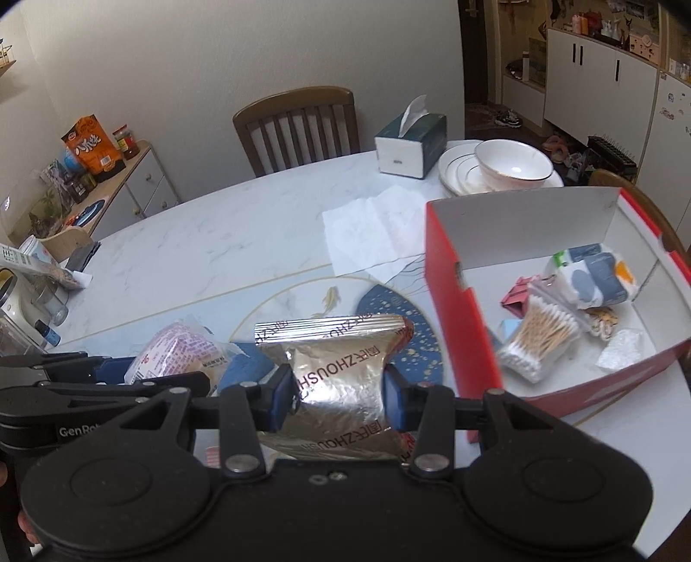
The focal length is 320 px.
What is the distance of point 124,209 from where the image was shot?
2.670 feet

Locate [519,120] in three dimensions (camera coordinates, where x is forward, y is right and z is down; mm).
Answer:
(2149, 1554, -1504)

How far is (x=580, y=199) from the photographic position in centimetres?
29.0

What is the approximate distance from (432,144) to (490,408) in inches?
20.58

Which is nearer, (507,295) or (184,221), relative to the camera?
(507,295)

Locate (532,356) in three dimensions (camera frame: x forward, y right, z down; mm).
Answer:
(242, 170, 54)

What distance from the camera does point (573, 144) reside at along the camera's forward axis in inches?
68.22

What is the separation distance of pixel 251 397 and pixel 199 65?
1.222 meters

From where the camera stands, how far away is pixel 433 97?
1089 mm

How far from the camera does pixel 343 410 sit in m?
0.126

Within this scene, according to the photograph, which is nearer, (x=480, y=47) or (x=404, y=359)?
(x=404, y=359)

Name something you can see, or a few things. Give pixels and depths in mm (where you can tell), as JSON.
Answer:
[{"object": "green-and-white tissue box", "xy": [408, 145], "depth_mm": 473}, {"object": "flat white paper sheet", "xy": [372, 229], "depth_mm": 443}, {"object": "blue-and-white tissue pack", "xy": [598, 281], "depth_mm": 246}, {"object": "bowl", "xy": [501, 171]}]

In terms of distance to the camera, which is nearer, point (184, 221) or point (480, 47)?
point (184, 221)

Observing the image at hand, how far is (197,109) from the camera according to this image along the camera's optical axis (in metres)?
0.973

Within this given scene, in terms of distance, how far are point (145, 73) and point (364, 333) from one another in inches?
49.95

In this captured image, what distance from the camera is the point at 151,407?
0.248ft

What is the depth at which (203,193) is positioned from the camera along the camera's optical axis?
1.251 m

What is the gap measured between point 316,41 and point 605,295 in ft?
3.756
